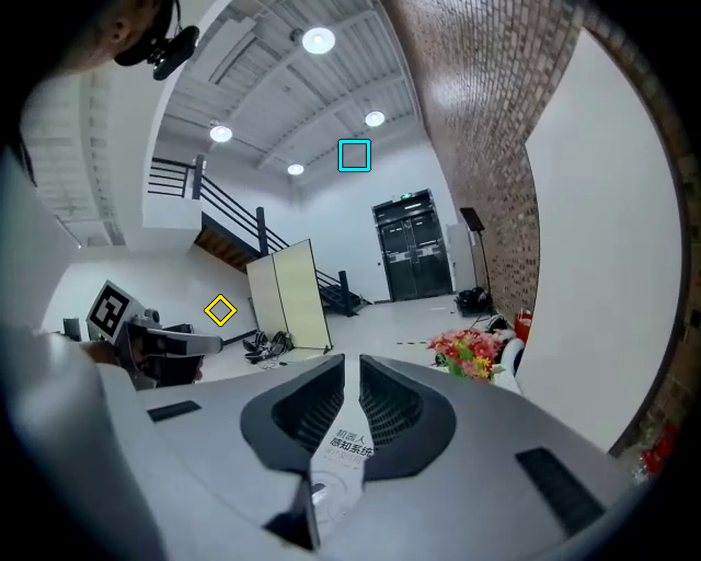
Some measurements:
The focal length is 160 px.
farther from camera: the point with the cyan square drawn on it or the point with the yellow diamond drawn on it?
point with the cyan square drawn on it
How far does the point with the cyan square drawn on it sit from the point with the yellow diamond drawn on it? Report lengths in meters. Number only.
6.68
